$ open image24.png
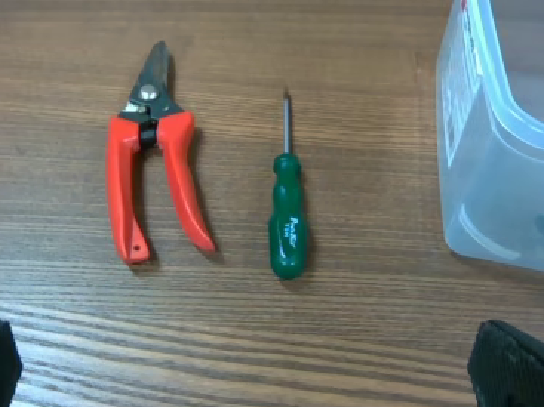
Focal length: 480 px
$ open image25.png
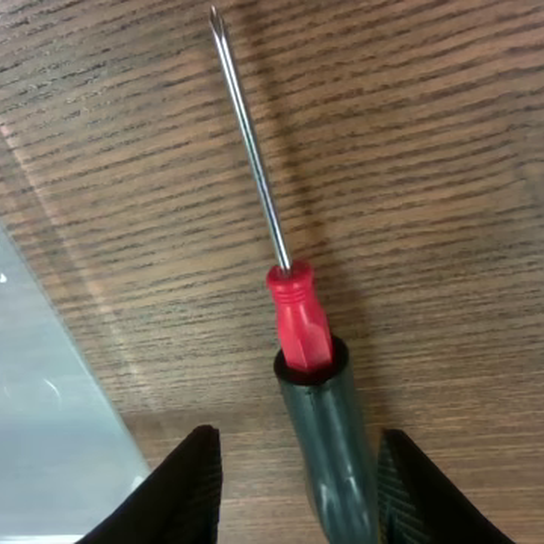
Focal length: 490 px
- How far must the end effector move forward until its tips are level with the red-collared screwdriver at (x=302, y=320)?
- 1.8 centimeters more.
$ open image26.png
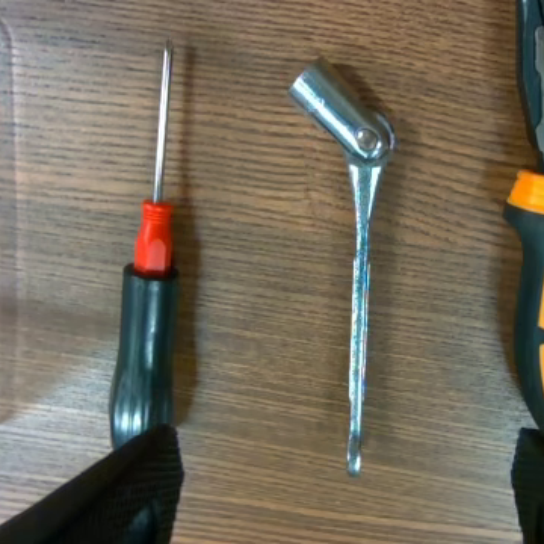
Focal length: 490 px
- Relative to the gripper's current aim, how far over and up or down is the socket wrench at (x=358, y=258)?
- It needs 0.3 centimeters to the right and 0.6 centimeters up.
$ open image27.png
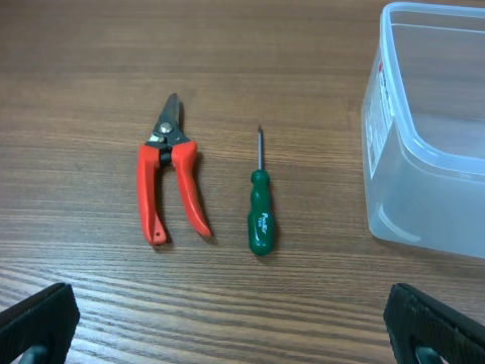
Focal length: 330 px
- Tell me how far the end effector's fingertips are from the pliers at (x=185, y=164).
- The gap is 18.4 centimeters.
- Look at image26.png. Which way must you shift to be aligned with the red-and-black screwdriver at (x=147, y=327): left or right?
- Hmm, left.
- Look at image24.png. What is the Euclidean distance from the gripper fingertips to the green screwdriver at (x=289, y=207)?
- Around 14.7 centimeters, I'd say.
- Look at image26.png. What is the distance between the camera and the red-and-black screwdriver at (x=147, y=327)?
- I'd estimate 16.5 centimeters.
